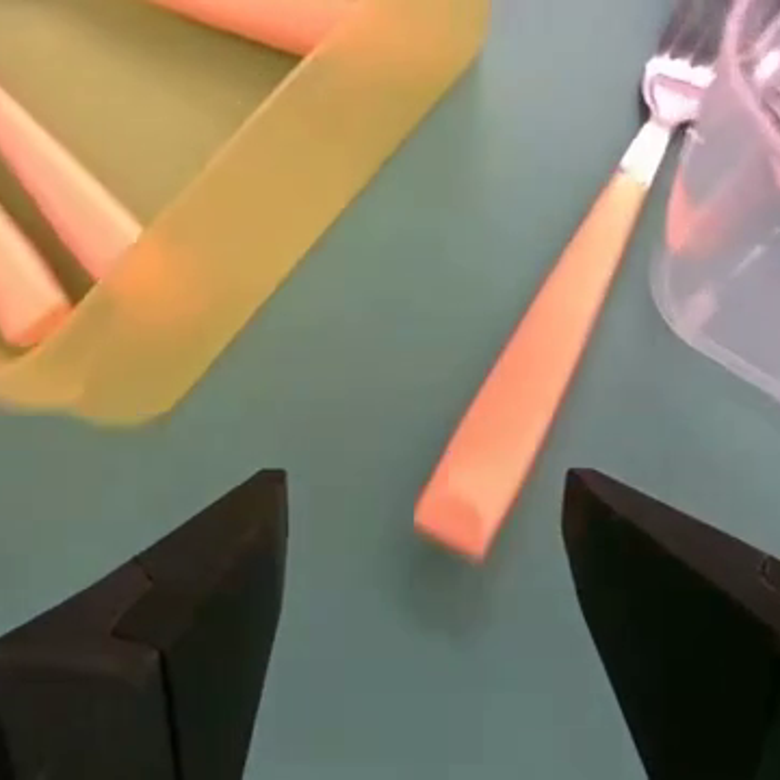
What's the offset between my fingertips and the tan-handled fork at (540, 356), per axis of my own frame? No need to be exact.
right: 30mm, then up: 1mm, then forward: 70mm
